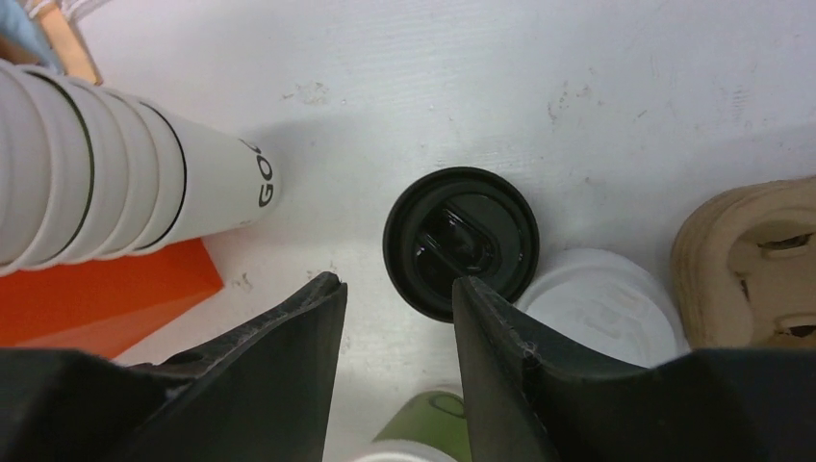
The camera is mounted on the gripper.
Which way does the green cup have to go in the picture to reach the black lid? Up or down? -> up
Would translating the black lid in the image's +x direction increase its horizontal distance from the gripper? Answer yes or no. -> Yes
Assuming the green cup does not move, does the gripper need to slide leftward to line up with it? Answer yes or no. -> No
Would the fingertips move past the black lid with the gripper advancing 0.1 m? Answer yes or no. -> Yes
